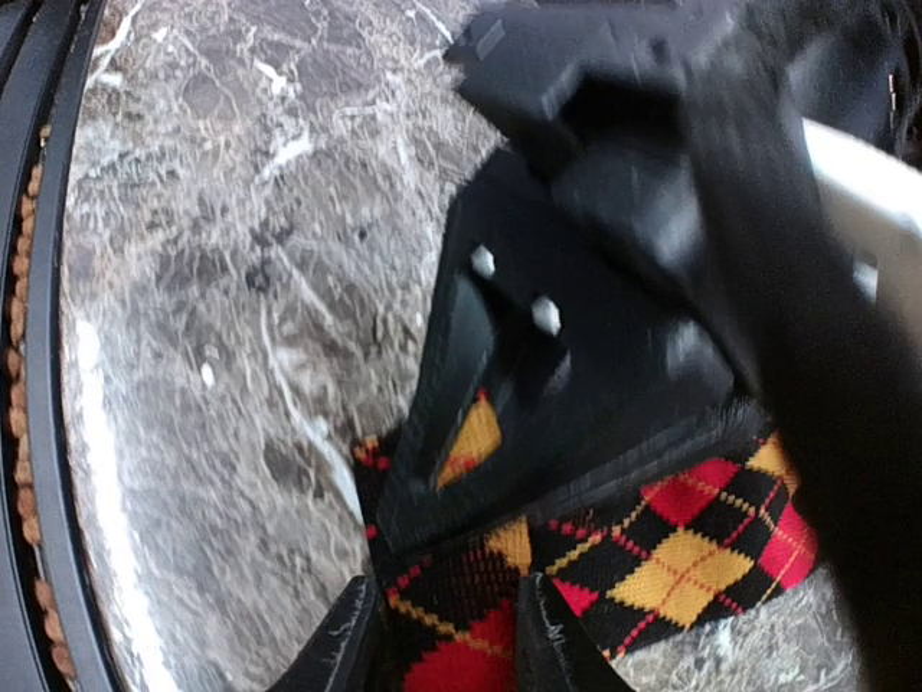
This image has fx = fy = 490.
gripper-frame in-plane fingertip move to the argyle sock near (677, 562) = 70 millimetres right, 29 millimetres down.
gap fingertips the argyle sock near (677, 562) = 81 millimetres.
